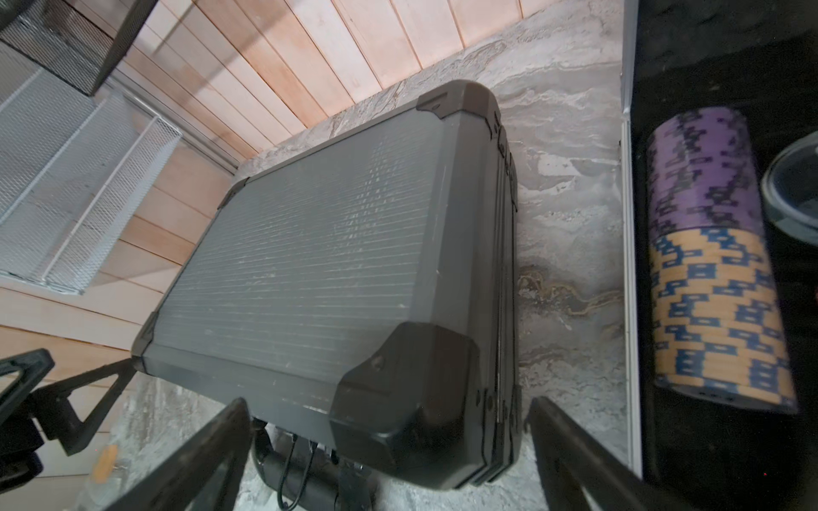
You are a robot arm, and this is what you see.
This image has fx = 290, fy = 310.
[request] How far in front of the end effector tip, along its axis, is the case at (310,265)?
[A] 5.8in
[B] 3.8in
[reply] [B]
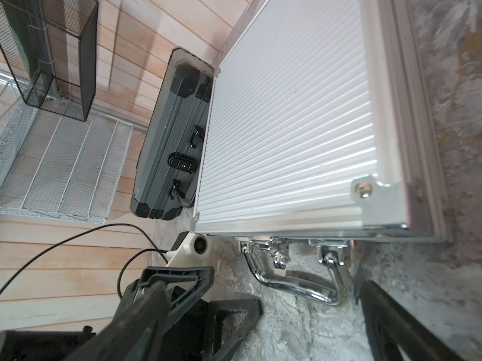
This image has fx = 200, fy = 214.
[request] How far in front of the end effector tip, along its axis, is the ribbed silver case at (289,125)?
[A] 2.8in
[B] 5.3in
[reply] [A]
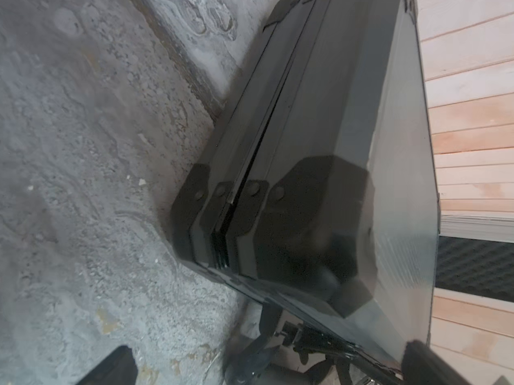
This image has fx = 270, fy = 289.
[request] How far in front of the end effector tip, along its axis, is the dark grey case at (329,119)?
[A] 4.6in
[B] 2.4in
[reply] [B]
